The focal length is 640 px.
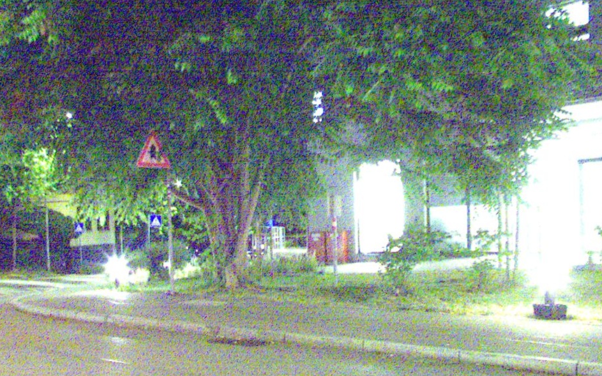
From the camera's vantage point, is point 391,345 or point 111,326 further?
point 111,326

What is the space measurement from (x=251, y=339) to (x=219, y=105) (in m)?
3.30

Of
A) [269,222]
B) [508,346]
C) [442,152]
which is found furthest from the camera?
[269,222]

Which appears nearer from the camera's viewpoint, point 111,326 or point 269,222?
point 111,326

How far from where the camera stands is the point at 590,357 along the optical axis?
7.04 metres

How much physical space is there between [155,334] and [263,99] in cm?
407

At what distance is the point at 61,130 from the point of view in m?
11.4

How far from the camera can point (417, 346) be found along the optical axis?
751 centimetres

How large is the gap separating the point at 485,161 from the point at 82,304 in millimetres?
7506

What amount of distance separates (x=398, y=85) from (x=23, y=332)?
6.36 m

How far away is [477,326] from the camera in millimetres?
8599

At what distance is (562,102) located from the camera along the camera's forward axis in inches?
484

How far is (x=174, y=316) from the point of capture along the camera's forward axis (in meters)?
9.80

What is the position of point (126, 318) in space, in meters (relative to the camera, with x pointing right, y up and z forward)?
(-2.77, -2.01, 9.76)

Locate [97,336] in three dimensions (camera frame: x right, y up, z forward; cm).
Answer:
(-287, -205, 862)

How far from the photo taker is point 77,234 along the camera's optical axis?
36706mm

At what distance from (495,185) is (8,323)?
27.4 feet

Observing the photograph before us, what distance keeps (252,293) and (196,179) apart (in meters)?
2.90

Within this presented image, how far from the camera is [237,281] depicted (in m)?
12.8

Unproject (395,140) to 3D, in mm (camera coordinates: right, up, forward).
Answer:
(1608, 789, 11849)

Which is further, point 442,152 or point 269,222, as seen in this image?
point 269,222

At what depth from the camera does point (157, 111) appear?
1172 centimetres

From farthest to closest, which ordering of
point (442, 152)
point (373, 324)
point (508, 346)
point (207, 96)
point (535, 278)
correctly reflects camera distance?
point (535, 278), point (442, 152), point (207, 96), point (373, 324), point (508, 346)
